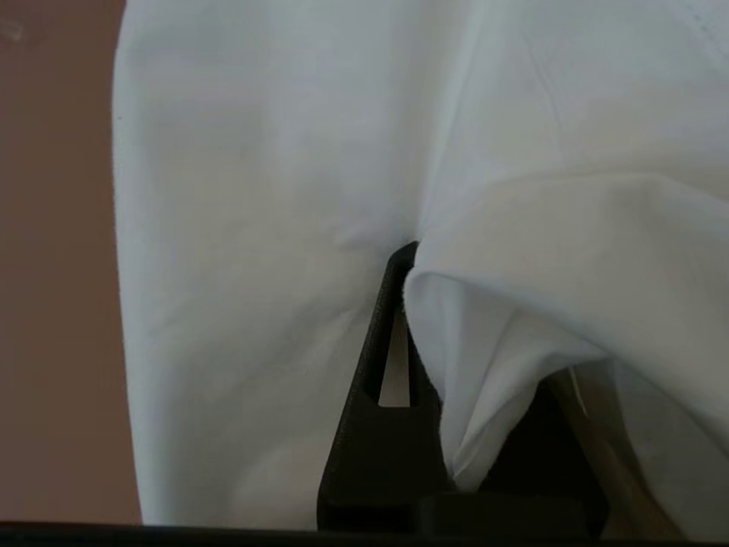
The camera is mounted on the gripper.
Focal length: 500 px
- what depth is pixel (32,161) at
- I'd say 1.055 metres.
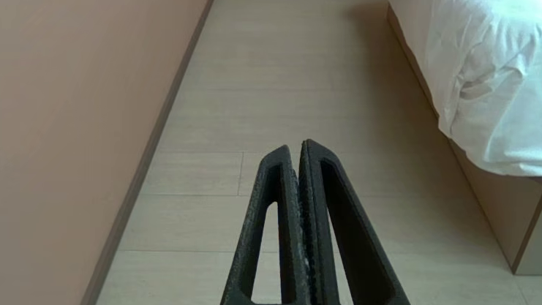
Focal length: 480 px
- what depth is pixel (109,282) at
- I'd say 0.995 metres.
